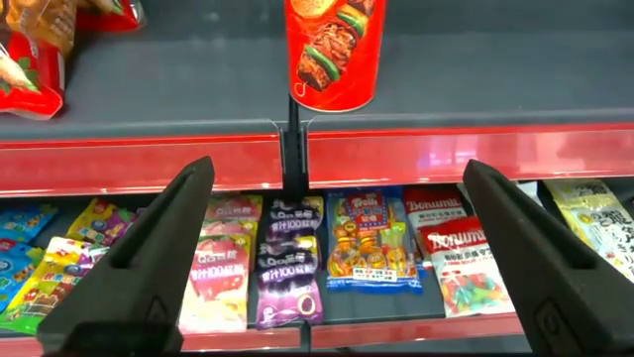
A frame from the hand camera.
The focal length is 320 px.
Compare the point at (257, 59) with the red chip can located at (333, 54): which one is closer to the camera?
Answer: The red chip can located at (333, 54) is nearer the lens.
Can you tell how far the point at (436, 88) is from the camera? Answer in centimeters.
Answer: 24.6 cm from the camera.
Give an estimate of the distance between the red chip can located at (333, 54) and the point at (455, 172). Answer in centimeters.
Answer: Around 11.7 cm, point to point.
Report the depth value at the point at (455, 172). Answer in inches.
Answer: Around 8.9 in.
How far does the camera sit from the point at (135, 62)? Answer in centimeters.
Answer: About 27.2 cm from the camera.
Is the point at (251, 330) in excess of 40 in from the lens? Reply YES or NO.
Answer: NO
